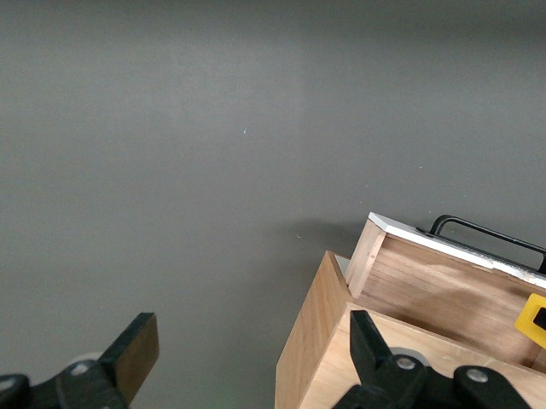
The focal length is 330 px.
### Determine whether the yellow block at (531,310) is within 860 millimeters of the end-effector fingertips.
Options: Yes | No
Yes

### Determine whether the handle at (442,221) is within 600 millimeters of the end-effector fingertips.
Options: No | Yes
Yes

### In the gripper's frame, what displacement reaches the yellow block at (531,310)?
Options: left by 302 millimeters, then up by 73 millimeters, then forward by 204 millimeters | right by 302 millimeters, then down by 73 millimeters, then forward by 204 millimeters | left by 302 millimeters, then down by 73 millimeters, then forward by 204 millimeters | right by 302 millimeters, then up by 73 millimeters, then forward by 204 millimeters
right by 302 millimeters, then down by 73 millimeters, then forward by 204 millimeters

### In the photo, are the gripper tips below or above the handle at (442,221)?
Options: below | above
below

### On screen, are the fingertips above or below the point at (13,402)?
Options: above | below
above

